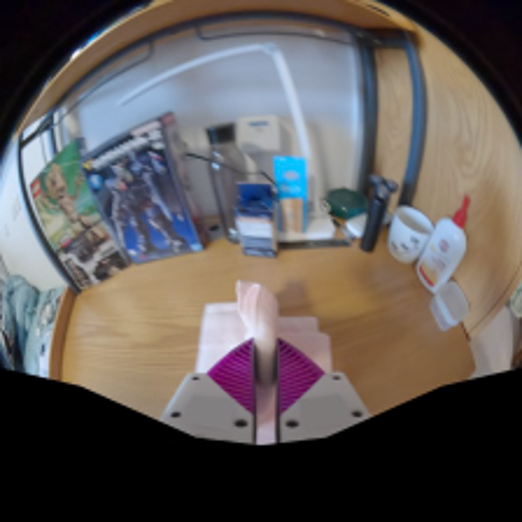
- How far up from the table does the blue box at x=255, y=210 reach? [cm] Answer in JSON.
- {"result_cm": 14.0}
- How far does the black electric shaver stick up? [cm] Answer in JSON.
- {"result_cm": 16.0}
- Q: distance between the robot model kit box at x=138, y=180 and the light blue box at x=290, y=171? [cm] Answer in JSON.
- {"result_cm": 27.0}
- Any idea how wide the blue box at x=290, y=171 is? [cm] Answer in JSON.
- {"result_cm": 5.2}
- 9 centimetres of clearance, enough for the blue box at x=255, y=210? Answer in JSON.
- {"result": true}
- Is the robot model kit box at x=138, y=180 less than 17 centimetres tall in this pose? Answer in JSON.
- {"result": false}
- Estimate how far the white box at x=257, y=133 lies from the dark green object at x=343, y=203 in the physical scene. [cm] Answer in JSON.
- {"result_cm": 26.7}
